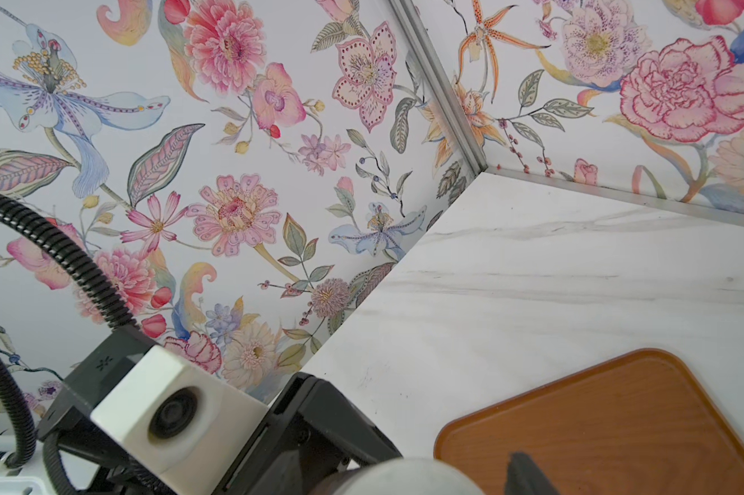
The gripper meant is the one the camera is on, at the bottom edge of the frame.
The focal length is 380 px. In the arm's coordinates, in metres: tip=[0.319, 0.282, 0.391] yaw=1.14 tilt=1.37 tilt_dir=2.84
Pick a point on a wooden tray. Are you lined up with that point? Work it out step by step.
Wooden tray: pixel (662, 467)
Going straight down, the gripper lands at: (405, 481)
Offset right in the picture: about 0.080 m
Offset up in the picture: about 0.126 m
Picture right, in the arm's axes = (cos(yaw), sin(yaw)) = (cos(1.14), sin(1.14)) = (0.418, 0.909)
Picture up, in the arm's axes = (-sin(yaw), cos(yaw)) = (-0.909, 0.418)
Move = offset right * picture right + offset up * picture up = 0.080 * (0.418, 0.909) + 0.126 * (-0.909, 0.418) = (-0.081, 0.125) m
Target = tip + move = (0.319, 0.282) + (-0.081, 0.125) = (0.238, 0.407) m
Distance to move = sqrt((-0.081)^2 + 0.125^2) = 0.149 m
Lined up (within 0.02 m)? 0.149 >= 0.02, so no
